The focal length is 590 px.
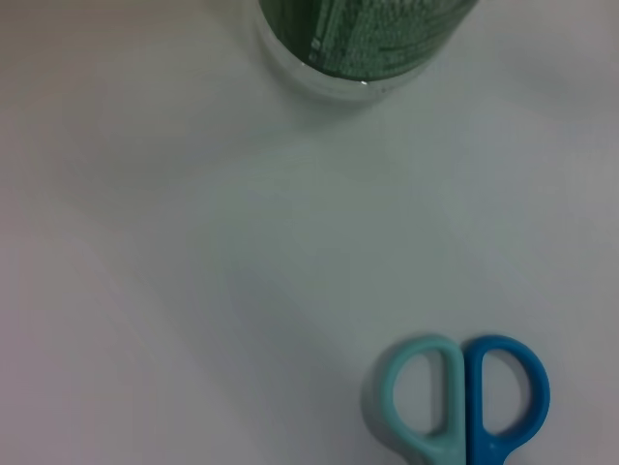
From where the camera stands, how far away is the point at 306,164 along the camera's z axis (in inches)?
7.42

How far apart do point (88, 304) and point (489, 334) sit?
0.12 meters

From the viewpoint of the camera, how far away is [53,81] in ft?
0.61

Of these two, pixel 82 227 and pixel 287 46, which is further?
pixel 82 227

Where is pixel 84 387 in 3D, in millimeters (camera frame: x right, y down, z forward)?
(-66, 46, 180)

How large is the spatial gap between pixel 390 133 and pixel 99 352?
0.374 ft

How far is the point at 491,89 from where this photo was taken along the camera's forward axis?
0.634 feet

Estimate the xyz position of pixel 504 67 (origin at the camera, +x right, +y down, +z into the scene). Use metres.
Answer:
(0.066, -0.055, 0.194)

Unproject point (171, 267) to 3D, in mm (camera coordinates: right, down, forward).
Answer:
(-41, 10, 184)

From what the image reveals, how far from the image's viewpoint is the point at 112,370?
0.18 m

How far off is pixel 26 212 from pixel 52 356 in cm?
4.5

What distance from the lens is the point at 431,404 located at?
185 mm

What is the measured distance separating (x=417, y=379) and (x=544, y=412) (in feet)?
0.13

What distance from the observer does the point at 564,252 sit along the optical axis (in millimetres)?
191

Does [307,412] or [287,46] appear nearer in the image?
[287,46]

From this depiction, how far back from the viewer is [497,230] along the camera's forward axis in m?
0.19

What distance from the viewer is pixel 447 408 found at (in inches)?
7.30

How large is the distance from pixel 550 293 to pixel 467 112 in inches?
2.51

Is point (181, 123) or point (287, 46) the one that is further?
point (181, 123)

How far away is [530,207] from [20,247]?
0.16 m

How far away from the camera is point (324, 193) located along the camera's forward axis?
0.19 m
